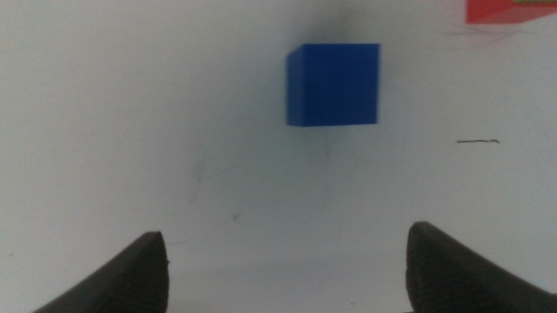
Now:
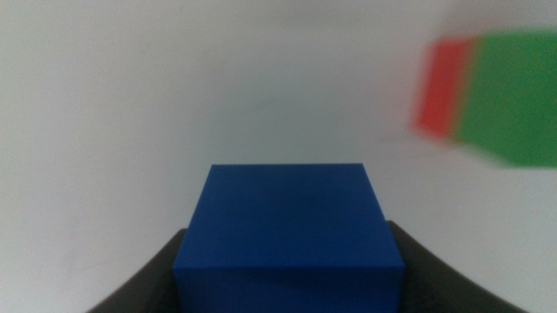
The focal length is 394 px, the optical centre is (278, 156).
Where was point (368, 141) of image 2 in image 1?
[430, 48]
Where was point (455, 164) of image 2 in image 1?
[500, 63]
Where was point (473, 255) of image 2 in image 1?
[527, 141]
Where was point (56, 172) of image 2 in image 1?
[173, 99]
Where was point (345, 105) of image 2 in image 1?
[408, 19]
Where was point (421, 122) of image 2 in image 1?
[474, 20]
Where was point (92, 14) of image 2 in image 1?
out of view
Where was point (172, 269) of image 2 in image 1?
on the gripper
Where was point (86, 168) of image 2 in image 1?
[200, 93]
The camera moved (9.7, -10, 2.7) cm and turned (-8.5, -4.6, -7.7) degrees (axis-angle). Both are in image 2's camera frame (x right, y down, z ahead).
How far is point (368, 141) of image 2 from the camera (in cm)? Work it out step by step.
In image 1: (430, 48)
Lens distortion: small
With the camera's turn undone = (430, 48) rotated by (8.5, 4.6, 7.7) degrees = (495, 3)
Disparity in y = 3 - 141 = -138 px
Pixels from centre = 3 - 156 = -153 px
Depth = (focal length * move down - pixels from centre * move ahead) / disparity = (394 * (-10) - (-153) * 2.7) / (-138) = (-3940 - (-413.1)) / (-138) = -3526.9 / (-138) = 25.6 cm
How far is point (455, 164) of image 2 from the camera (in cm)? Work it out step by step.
In image 1: (500, 63)
Lens distortion: small
With the camera's turn undone = (500, 63) rotated by (8.5, 4.6, 7.7) degrees = (571, 28)
Disparity in y = 28 - 164 = -136 px
Pixels from centre = 28 - 156 = -128 px
Depth = (focal length * move down - pixels from centre * move ahead) / disparity = (394 * (-10) - (-128) * 2.7) / (-136) = (-3940 - (-345.6)) / (-136) = -3594.4 / (-136) = 26.4 cm
